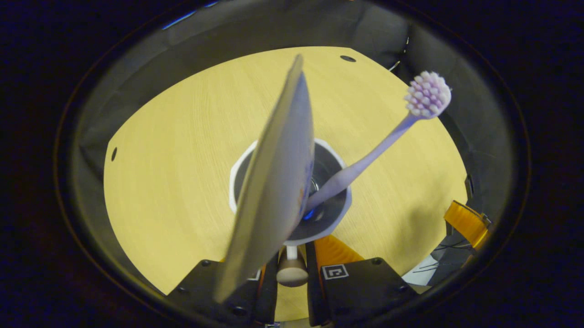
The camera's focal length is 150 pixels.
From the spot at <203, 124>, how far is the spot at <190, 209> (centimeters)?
19.0 centimeters

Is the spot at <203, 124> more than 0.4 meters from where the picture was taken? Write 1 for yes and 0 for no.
0

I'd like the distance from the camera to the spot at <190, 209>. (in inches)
7.4 inches

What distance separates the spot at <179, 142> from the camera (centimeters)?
23.1 centimeters

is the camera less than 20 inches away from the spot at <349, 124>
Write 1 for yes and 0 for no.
1

